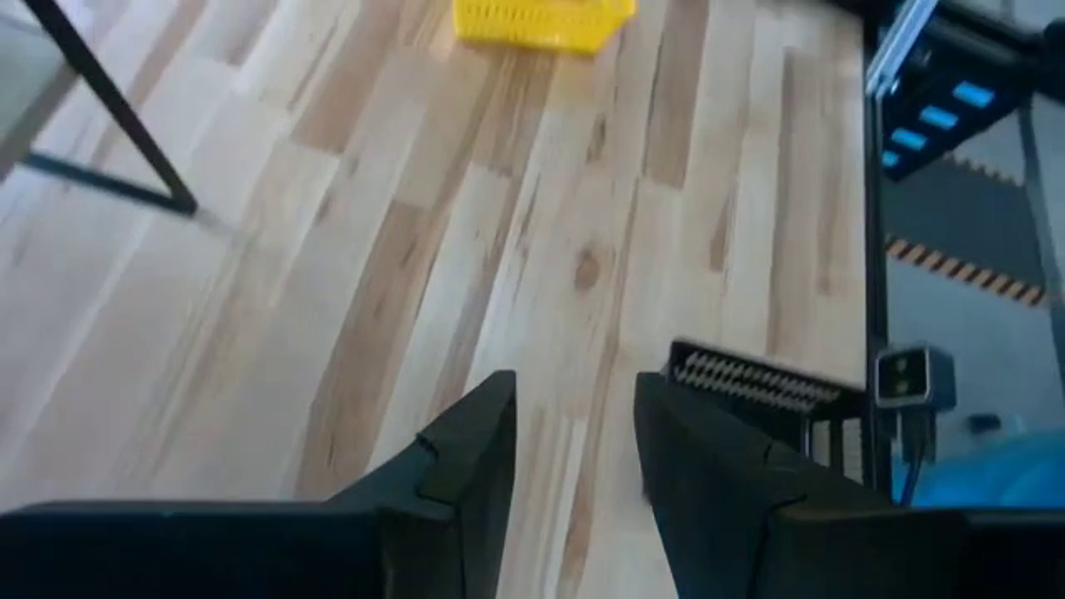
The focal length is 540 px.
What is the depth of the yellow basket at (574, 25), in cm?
45.0
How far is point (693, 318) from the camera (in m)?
0.423
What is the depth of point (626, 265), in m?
0.424
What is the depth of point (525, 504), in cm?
34.6
